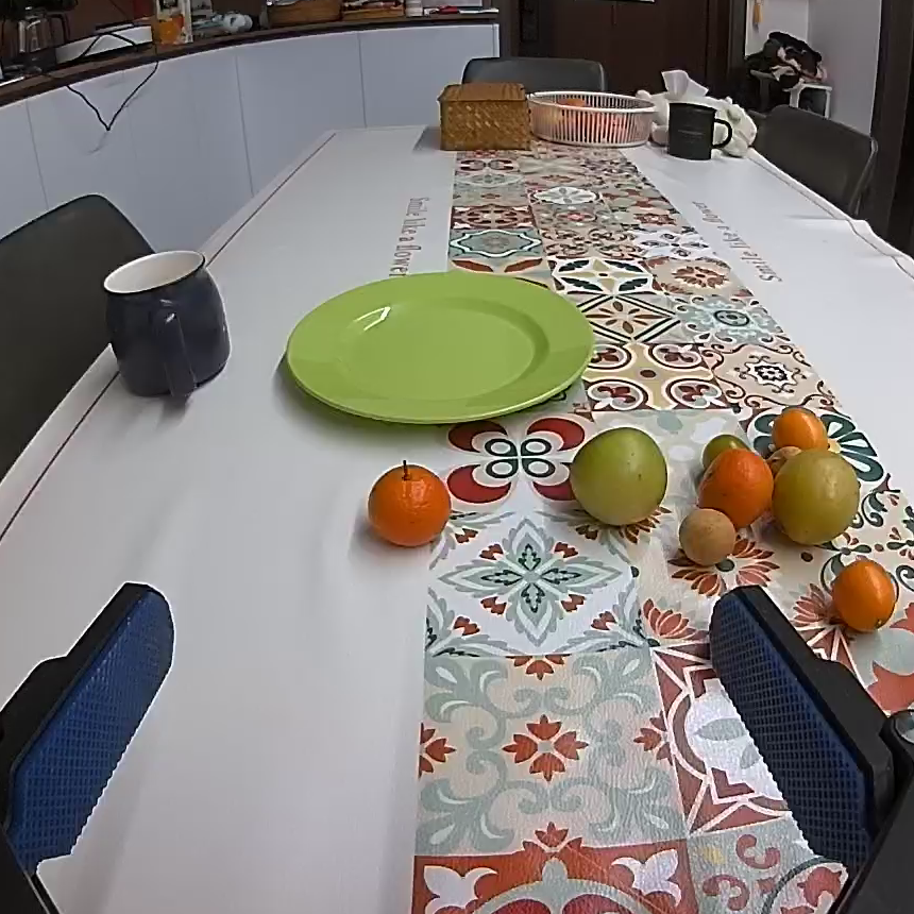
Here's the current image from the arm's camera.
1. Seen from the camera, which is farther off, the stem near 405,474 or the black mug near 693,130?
The black mug
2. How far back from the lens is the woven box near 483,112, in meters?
About 1.051 meters
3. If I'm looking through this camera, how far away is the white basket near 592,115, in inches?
About 41.9 inches
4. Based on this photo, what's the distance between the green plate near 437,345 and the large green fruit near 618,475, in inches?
About 8.5 inches
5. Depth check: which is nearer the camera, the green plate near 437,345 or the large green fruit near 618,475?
The large green fruit
